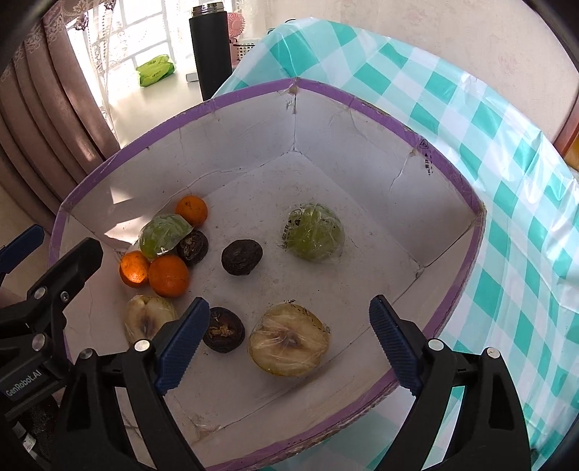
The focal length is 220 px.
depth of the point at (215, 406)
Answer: ~159 mm
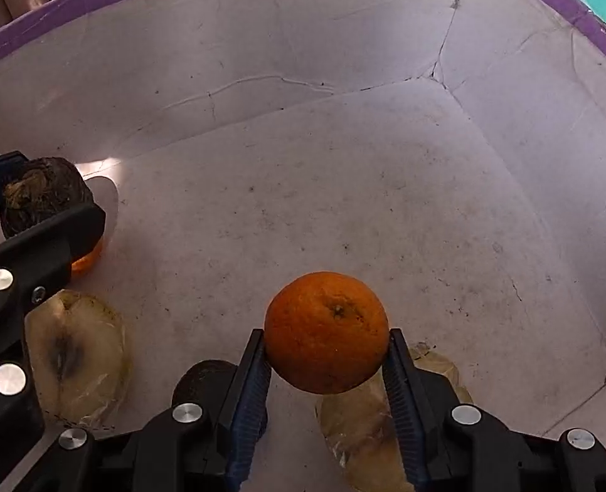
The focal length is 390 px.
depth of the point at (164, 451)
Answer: ~66 mm
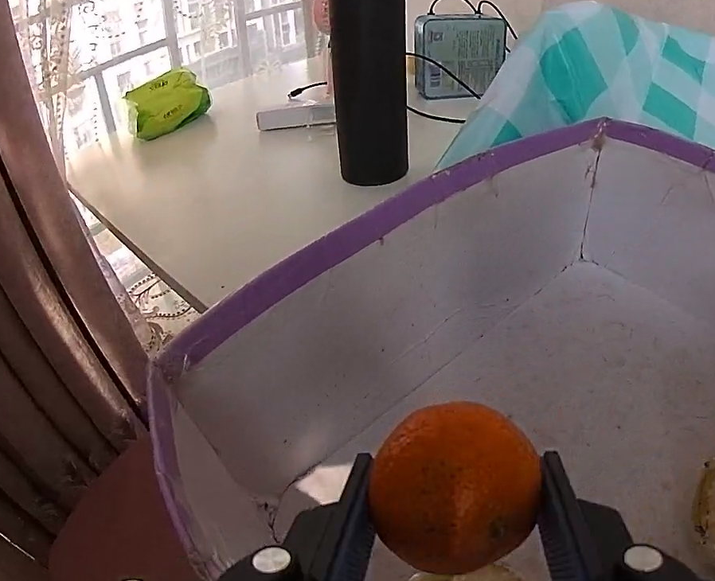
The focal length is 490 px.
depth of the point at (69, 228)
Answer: ~521 mm
